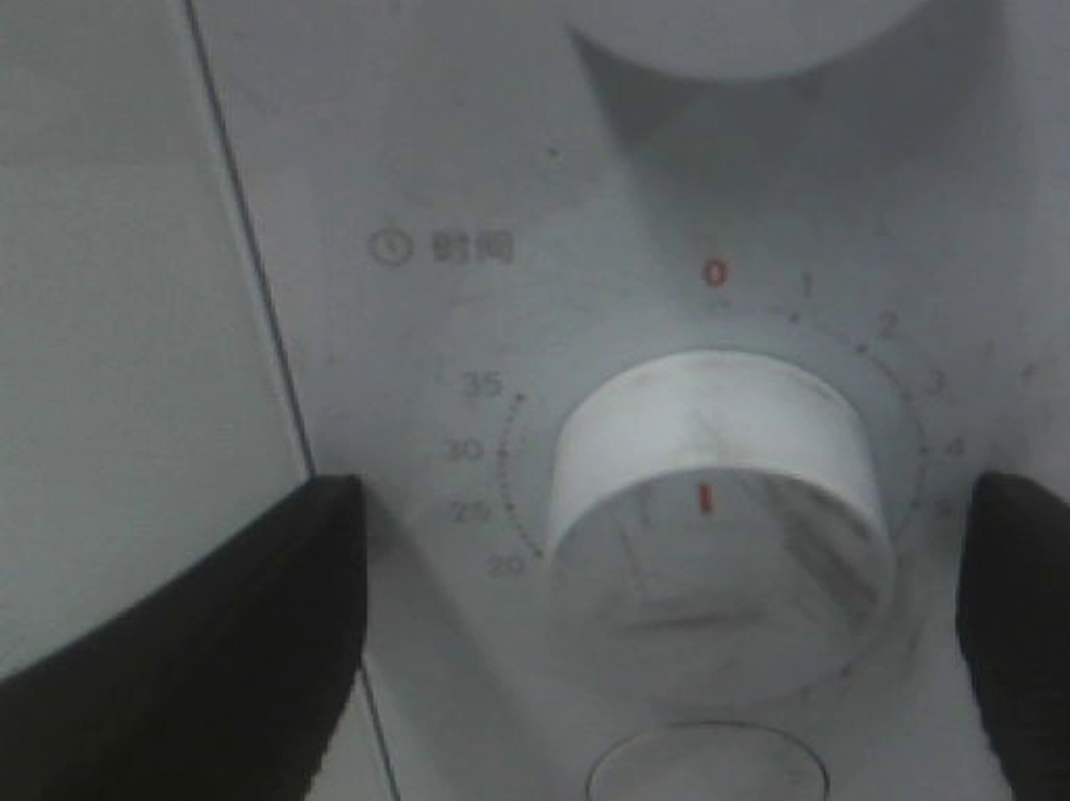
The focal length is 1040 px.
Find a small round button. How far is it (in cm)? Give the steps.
Position in the image: (701, 783)
Edge pixels: (591, 770), (824, 770)
Size in the image = 824 − 591 = 233 px
Real size ≈ 3.4 cm
Depth = focal length × real size ÷ size in the image = 1040 × 3.4 ÷ 233 = 15.2 cm
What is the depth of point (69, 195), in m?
0.102
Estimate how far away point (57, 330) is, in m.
0.111
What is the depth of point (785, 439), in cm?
10.2
